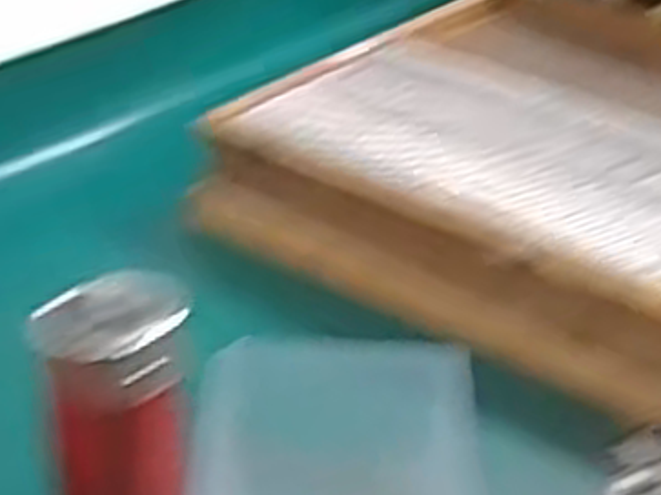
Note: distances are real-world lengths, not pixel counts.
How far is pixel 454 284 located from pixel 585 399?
0.105 metres

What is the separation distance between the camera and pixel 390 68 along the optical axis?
1.013m

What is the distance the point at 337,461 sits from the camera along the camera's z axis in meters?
0.696

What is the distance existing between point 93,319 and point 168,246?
341 mm

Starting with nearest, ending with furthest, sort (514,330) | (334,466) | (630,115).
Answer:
(334,466) < (514,330) < (630,115)

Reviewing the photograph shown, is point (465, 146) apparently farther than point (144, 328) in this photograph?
Yes

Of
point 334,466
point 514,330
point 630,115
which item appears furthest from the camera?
point 630,115

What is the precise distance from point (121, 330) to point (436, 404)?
0.193m

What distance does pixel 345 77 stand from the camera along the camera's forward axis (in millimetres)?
996

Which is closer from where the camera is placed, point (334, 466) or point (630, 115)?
point (334, 466)

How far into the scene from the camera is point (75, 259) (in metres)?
0.934

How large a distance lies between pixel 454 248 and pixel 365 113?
152 mm

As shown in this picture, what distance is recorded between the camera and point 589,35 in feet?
3.545

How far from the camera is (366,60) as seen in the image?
40.35 inches

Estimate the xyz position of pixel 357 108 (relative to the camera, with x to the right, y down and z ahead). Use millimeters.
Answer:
(19, -98, 966)

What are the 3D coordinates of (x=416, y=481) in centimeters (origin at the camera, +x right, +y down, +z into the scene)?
(4.3, 11.8, 69.4)

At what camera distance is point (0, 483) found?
27.71 inches

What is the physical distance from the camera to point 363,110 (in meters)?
0.963

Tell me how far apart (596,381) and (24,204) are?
1.517ft

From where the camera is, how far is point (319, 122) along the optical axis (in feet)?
3.104

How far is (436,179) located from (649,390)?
0.195 meters

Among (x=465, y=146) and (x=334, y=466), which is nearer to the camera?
(x=334, y=466)

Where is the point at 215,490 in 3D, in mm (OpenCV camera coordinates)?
(-57, 121, 681)
